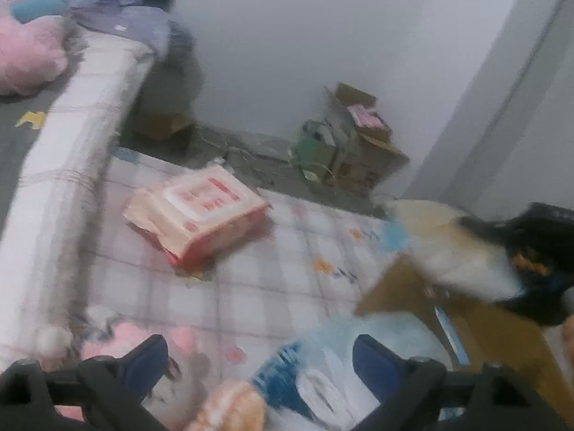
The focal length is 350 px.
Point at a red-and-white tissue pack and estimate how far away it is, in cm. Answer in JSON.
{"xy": [196, 213], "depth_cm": 41.2}
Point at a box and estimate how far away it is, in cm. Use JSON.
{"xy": [369, 156], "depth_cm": 164.5}
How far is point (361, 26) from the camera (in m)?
1.508
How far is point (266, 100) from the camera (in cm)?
178.2
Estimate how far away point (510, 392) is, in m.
0.070
